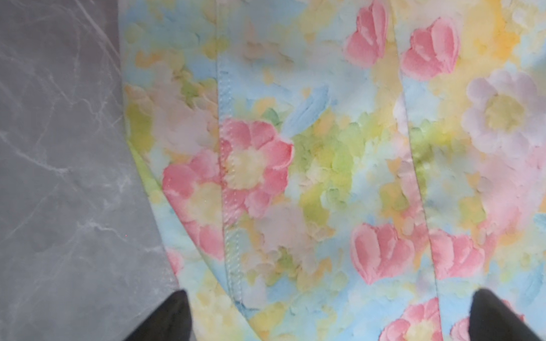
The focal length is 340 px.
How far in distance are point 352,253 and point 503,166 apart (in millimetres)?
100

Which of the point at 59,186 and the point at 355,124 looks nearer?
the point at 355,124

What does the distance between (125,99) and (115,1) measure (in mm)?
45

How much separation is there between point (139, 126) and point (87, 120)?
1.16 inches

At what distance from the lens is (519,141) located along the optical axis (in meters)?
0.173

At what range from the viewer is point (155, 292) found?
210mm

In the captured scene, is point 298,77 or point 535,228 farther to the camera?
point 535,228

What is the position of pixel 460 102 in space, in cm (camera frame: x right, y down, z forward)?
(10.5, -3.5, 17.1)

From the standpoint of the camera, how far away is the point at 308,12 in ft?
0.522

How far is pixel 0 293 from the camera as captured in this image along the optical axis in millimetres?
209

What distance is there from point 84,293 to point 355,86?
175 mm

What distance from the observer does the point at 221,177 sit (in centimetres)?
17.8

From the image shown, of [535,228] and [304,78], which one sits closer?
[304,78]

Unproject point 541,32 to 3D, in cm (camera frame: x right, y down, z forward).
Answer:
(15.4, -7.3, 16.1)

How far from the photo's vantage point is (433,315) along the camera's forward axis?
20.2cm

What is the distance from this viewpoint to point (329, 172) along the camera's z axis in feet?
0.585

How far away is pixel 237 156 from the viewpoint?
175 mm

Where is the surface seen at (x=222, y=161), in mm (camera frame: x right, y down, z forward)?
(-23, -6, 176)

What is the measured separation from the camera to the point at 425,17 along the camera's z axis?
0.530 ft

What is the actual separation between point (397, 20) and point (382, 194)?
89mm

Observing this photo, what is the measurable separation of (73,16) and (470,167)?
217 mm
